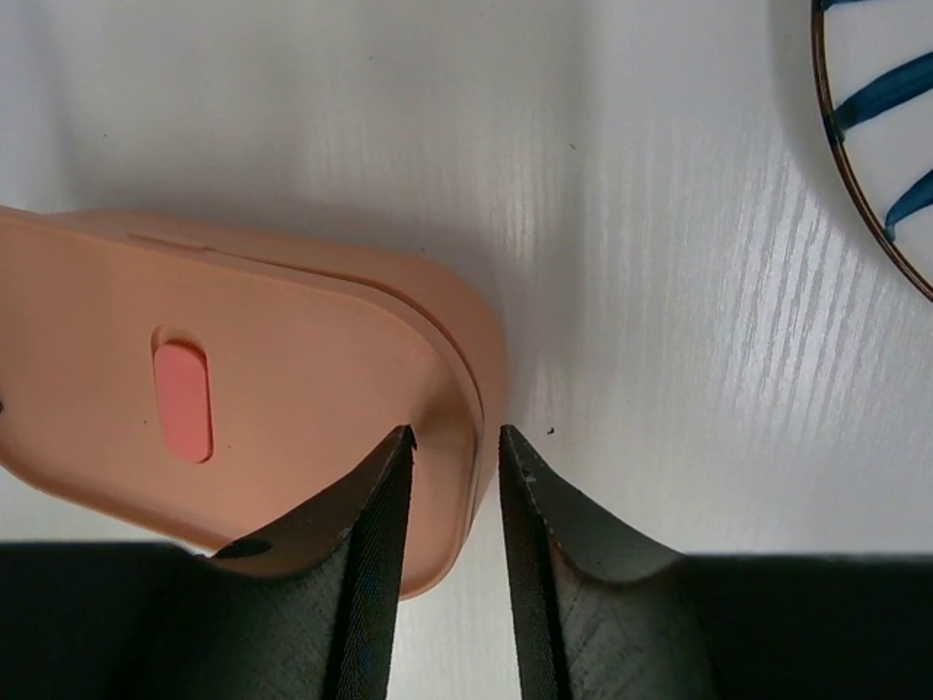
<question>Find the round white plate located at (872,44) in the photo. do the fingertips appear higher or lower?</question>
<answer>The fingertips are lower in the photo.</answer>
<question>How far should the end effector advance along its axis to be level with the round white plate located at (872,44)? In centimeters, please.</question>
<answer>Close to 5.7 centimeters.</answer>
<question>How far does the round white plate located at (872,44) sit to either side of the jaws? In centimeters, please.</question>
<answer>Maybe 9.7 centimeters to the right.</answer>
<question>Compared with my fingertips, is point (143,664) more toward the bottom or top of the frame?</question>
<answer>Point (143,664) is nearer the bottom of the frame than the fingertips.</answer>
